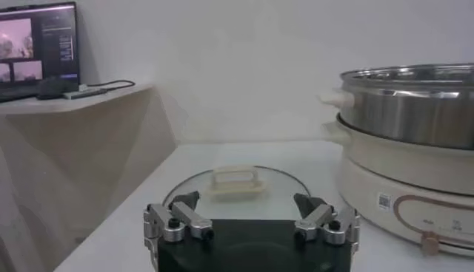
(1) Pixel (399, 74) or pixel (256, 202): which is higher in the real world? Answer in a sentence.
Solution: Pixel (399, 74) is higher.
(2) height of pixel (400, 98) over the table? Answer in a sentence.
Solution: Its height is 0.202 meters.
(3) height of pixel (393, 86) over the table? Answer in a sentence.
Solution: Its height is 0.216 meters.
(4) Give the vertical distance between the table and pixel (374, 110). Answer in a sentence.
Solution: It's 0.182 meters up.
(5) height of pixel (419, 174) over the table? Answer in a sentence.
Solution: Its height is 0.110 meters.
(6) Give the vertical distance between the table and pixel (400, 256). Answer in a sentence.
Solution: It's 0.000 meters up.
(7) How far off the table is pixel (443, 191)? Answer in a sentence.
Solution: Its height is 0.093 meters.
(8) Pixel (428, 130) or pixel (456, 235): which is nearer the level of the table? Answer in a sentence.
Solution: It's pixel (456, 235).
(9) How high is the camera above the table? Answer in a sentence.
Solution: The camera is at 0.278 meters.
